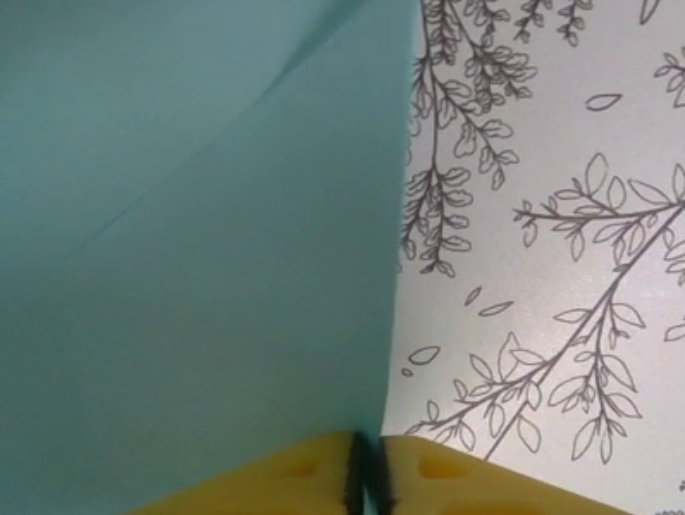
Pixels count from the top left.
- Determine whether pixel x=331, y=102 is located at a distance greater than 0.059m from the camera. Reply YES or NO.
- YES
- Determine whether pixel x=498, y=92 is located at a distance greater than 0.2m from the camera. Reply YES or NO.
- NO
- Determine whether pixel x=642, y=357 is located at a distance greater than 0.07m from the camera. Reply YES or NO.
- YES
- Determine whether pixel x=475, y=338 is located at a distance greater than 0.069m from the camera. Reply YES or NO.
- YES
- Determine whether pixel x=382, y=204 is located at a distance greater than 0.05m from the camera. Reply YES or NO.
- YES
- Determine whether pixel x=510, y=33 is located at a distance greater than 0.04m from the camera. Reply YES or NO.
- YES
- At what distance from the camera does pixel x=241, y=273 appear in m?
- 0.108m
